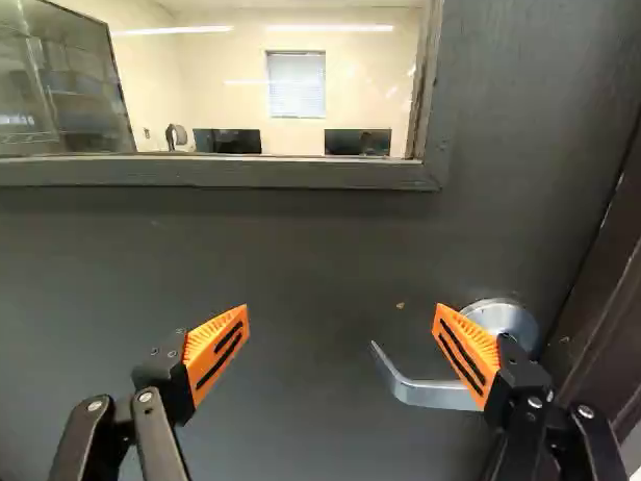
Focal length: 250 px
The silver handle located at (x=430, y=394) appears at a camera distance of 18.4 cm.
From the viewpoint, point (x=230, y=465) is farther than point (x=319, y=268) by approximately 12.3 cm.
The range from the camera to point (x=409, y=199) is 19.8 cm.
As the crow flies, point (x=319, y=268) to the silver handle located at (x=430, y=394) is 13.6 cm.
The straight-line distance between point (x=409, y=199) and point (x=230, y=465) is 44.3 cm.
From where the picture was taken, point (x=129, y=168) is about 20.7 cm away.
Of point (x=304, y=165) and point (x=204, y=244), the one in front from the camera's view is point (x=304, y=165).
